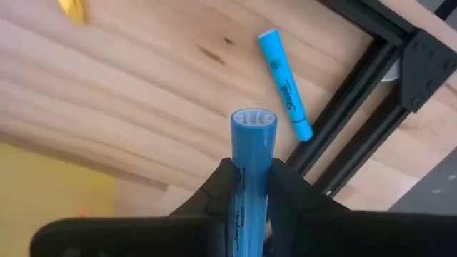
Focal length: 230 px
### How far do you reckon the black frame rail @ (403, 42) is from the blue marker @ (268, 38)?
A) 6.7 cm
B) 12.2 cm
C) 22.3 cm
B

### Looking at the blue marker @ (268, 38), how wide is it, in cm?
1.6 cm

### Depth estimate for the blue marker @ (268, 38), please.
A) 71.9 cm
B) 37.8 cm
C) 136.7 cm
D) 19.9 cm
D

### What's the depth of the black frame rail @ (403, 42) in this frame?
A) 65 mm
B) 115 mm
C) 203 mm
C

